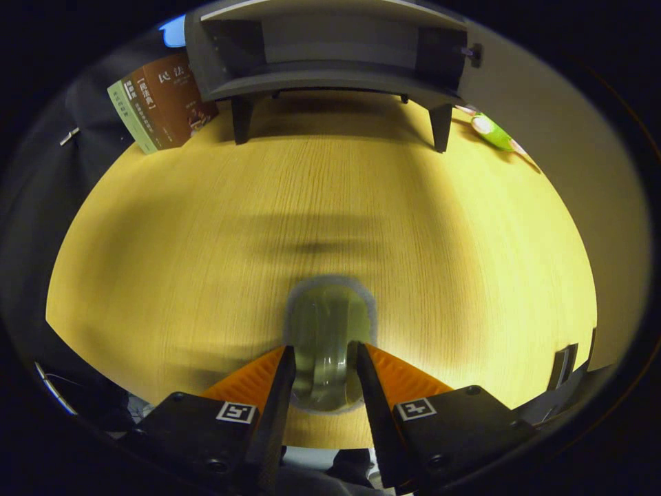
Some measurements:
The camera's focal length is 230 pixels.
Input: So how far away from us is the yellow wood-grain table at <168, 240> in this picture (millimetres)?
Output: 225 millimetres
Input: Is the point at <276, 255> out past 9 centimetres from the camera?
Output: Yes
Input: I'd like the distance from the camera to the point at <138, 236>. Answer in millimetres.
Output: 232 millimetres
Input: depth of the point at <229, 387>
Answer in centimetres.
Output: 8.6 centimetres
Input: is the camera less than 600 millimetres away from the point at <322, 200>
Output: Yes
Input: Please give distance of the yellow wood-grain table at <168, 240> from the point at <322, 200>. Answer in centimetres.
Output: 19.6 centimetres
